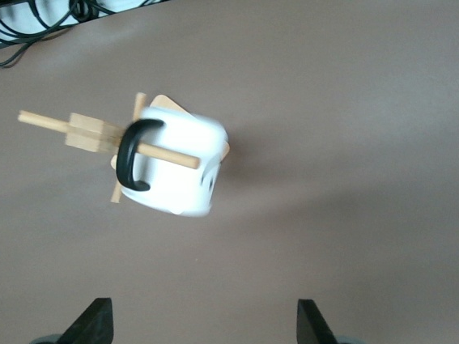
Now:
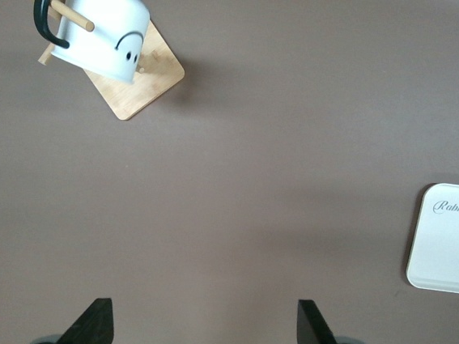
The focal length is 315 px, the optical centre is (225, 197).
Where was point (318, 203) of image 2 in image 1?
[410, 232]
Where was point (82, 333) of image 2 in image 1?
on the gripper
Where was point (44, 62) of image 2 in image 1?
[117, 201]
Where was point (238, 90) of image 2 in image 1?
[289, 145]
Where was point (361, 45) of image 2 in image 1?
[400, 60]
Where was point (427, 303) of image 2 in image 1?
out of view
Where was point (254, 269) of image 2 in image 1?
[366, 324]
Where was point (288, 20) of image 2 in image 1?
[318, 60]
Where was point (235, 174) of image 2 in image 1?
[313, 231]
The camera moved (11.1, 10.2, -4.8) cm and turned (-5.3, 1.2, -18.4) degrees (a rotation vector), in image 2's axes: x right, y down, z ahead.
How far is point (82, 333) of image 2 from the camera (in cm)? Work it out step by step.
In image 1: it moves with the camera, so can't triangulate
Estimated depth ≈ 12.0 cm
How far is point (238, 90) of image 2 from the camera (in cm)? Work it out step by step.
In image 1: (289, 145)
Lens distortion: small
With the camera's turn undone = (289, 145) rotated by (5.3, -1.2, 18.4) degrees = (301, 138)
Shift in x = 301 − 238 = 63 px
Pixels from centre = 301 − 225 = 76 px
Depth = (focal length × move right − pixels from centre × move ahead) ÷ shift = (315 × 11.1 − 76 × (-4.8)) ÷ 63 = (3496.5 − (-364.8)) ÷ 63 = 3861.3 ÷ 63 = 61.3 cm
